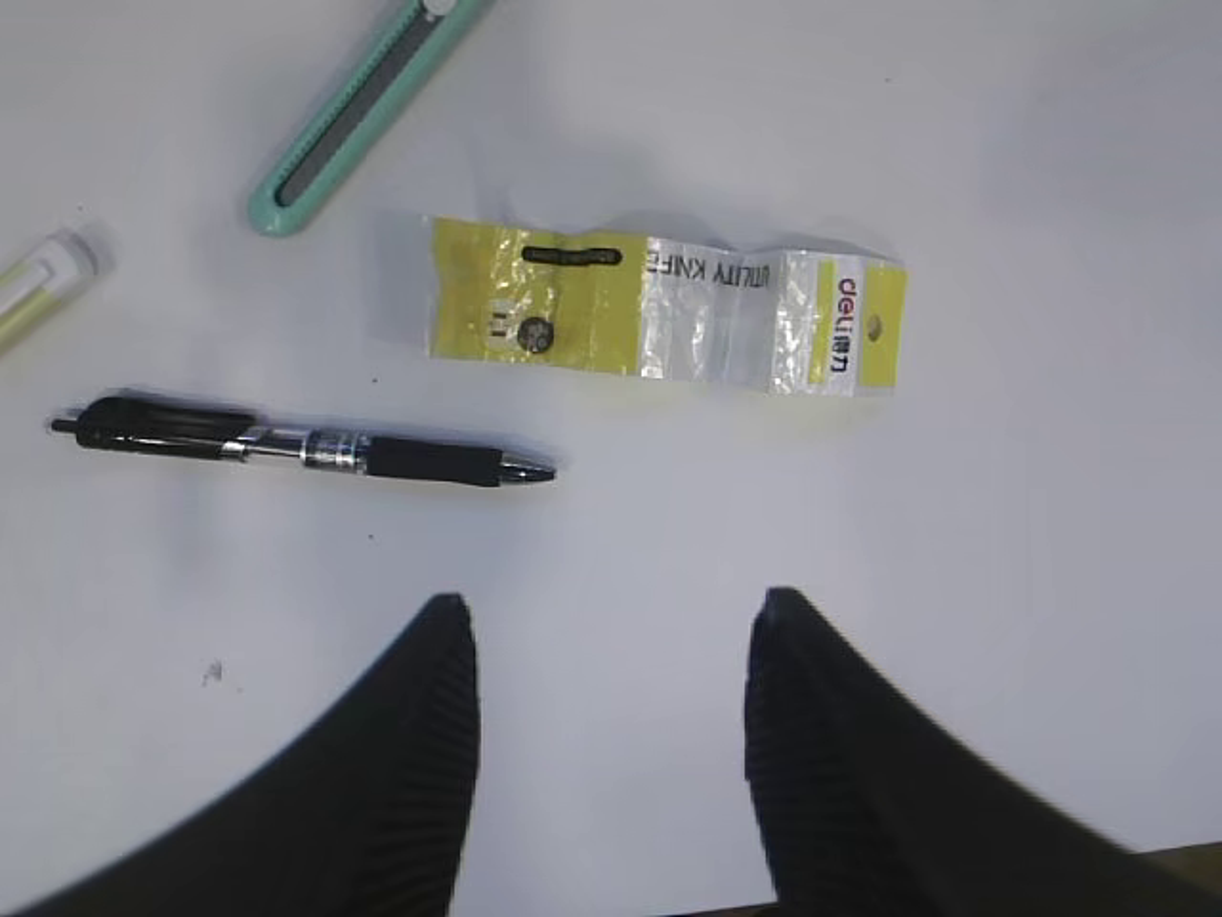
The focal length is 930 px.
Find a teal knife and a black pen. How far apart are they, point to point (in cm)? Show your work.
Teal knife: pixel (422, 37), depth ~ 25.8 cm
Black pen: pixel (142, 425), depth ~ 27.1 cm
Difference in the image plane ~ 13.5 cm
Depth difference = 27.1 - 25.8 = 1.3 cm
Straight-line distance = sqrt(difference in the image plane**2 + depth difference**2) = sqrt(13.5**2 + 1.3**2) = 13.6 cm
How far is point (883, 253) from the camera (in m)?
0.27
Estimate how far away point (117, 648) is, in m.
0.29
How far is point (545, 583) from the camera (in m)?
0.28
